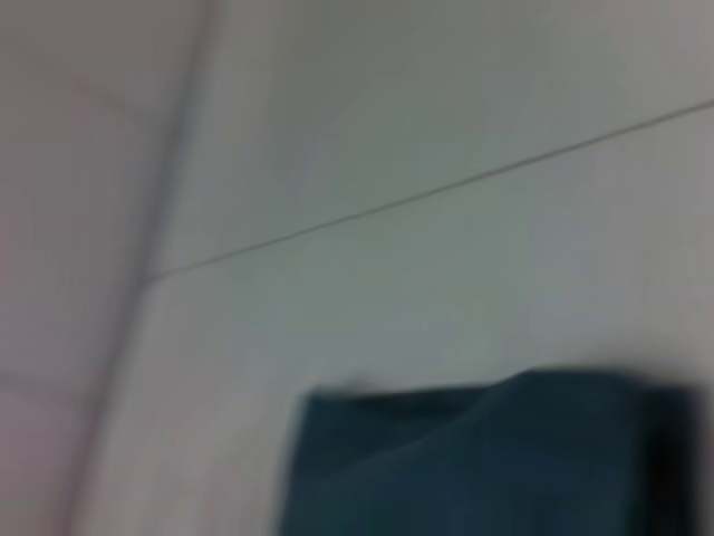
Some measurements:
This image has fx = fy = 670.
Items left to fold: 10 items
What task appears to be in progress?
Unclear; possibly handling fabric
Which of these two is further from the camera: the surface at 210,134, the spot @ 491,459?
the surface at 210,134
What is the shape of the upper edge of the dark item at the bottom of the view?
It is uneven, with a rounded rise toward the right.
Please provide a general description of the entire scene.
The view is blurry and dim, showing pale grey surfaces with thin dark seams. A dark blue, cloth-like item occupies the lower part of the view, and a pinkish-grey surface lies along the left side.
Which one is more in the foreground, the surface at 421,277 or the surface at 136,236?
the surface at 421,277
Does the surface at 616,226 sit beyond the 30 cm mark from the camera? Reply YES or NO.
YES
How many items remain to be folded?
10 items
